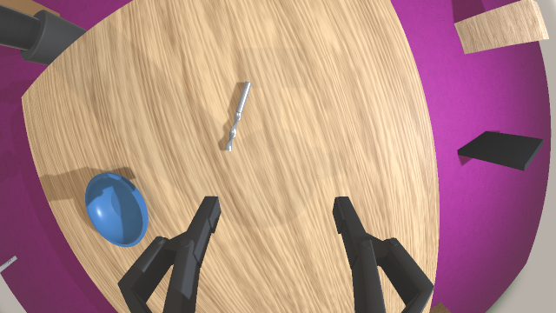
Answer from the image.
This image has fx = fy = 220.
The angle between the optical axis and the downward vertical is 11 deg.
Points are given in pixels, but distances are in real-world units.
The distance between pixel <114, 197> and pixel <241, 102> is 20.5 cm.
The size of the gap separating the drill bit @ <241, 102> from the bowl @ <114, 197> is 11.1 cm.
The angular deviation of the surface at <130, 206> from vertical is 90 deg.
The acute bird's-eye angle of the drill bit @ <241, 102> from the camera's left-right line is 73 deg.
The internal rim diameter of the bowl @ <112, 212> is 8.7 cm.
